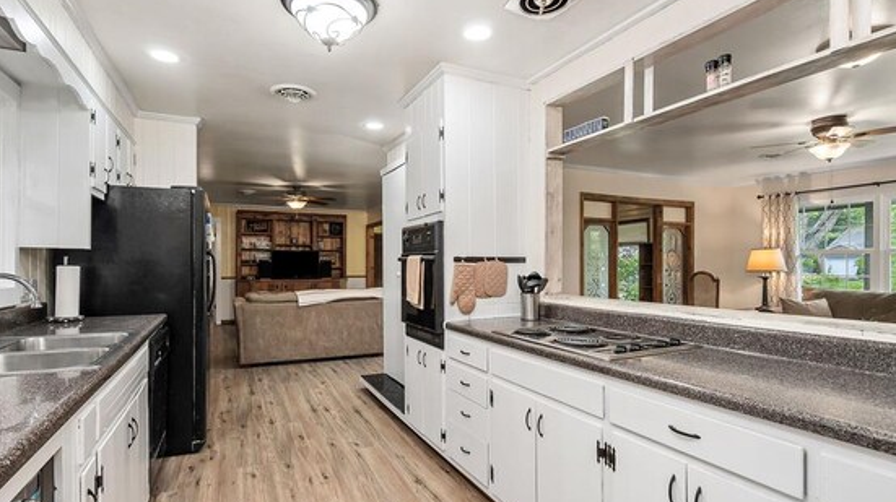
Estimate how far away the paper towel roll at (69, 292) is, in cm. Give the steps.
Opposite edges: (67, 264), (67, 320)
Physical span ~ 31.1 cm
Span in pixels = 320 - 264 = 56 px
Focal length ~ 450 px
Depth = focal length * physical span / span in pixels = 450 * 31.1 / 56 = 249.9 cm
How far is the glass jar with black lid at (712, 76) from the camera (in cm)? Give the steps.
Opposite edges: (711, 59), (711, 90)
Physical span ~ 13.4 cm
Span in pixels = 90 - 59 = 31 px
Depth = focal length * physical span / span in pixels = 450 * 13.4 / 31 = 194.5 cm
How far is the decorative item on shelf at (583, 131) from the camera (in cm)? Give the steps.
Opposite edges: (562, 137), (609, 120)
Physical span ~ 29.0 cm
Span in pixels = sqrt((609 - 562)**2 + (137 - 120)**2) = 50 px
Depth = focal length * physical span / span in pixels = 450 * 29.0 / 50 = 261.0 cm
